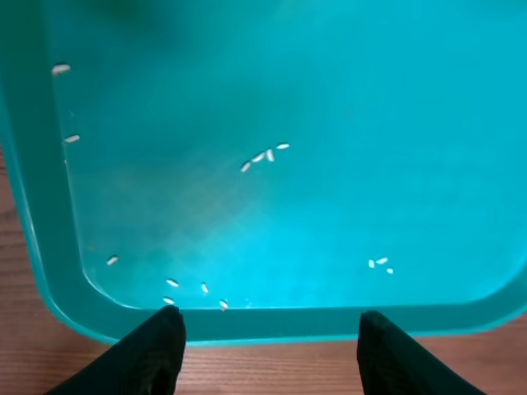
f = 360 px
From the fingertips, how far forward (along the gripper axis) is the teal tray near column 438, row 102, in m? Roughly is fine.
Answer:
0.09 m or so.
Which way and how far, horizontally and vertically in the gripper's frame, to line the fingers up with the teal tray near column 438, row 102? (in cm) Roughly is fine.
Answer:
It's 8 cm right and 4 cm up in the gripper's frame.
